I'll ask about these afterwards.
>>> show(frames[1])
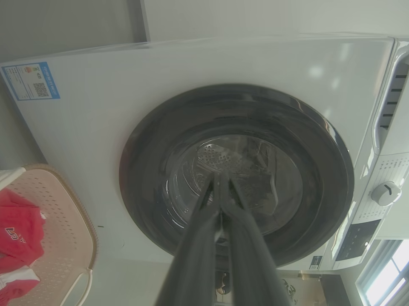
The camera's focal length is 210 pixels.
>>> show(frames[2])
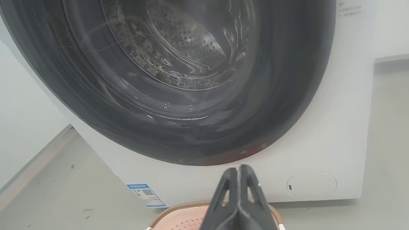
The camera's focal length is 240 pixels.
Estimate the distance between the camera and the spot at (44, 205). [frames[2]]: 988 mm
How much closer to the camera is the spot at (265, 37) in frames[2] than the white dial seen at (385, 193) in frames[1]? 77 mm
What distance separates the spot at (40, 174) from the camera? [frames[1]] 401 mm
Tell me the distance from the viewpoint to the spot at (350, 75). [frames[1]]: 312 mm
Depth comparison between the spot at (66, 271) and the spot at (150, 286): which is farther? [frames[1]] the spot at (150, 286)
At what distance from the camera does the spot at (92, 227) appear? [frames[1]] 496 mm
